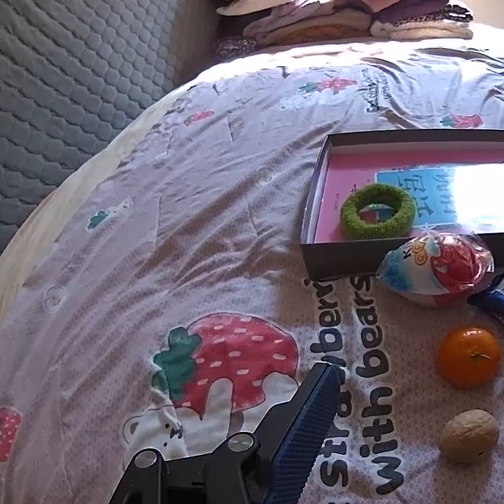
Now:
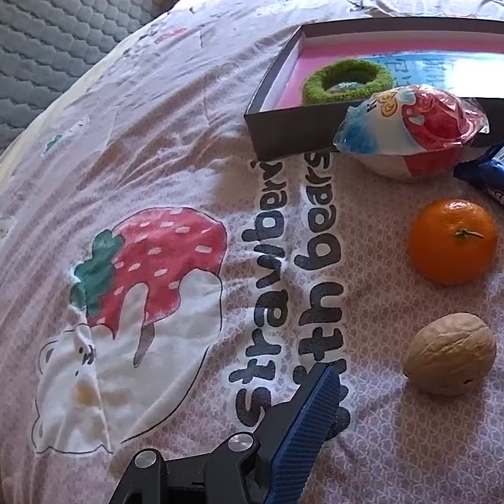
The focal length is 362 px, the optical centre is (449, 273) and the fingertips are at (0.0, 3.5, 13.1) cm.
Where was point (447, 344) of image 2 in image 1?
[468, 431]
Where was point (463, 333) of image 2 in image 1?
[478, 424]
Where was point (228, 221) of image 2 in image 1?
[295, 334]
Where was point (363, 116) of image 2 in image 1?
[400, 261]
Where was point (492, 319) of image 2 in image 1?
[496, 410]
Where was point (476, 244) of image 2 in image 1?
[485, 362]
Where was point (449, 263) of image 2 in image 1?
[467, 374]
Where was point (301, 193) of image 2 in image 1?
[353, 315]
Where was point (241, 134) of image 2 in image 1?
[290, 249]
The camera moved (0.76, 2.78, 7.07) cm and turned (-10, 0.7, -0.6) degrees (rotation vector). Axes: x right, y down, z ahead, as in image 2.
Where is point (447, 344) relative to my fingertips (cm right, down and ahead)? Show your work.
Match in image 1: (468, 431)
Lens distortion: too large to triangulate
Depth ≈ 12.1 cm
Right of the camera = (x - centre x) * depth / focal length = (447 - 449) * 12.1 / 362 = -0.1 cm
Down from the camera = (y - centre y) * depth / focal length = (344 - 273) * 12.1 / 362 = 2.4 cm
Offset = (right, down, depth) - fingertips = (-0.1, 2.4, 12.1) - (0.0, 3.5, 13.1) = (-0.1, -1.1, -1.0) cm
Between the fingers? maybe
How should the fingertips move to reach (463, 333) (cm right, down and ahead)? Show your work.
Match in image 1: (478, 424)
Lens distortion: too large to triangulate
Depth ≈ 12.4 cm
Right of the camera = (x - centre x) * depth / focal length = (463 - 449) * 12.4 / 362 = 0.5 cm
Down from the camera = (y - centre y) * depth / focal length = (333 - 273) * 12.4 / 362 = 2.1 cm
Offset = (right, down, depth) - fingertips = (0.5, 2.1, 12.4) - (0.0, 3.5, 13.1) = (0.5, -1.4, -0.7) cm
Between the fingers? maybe
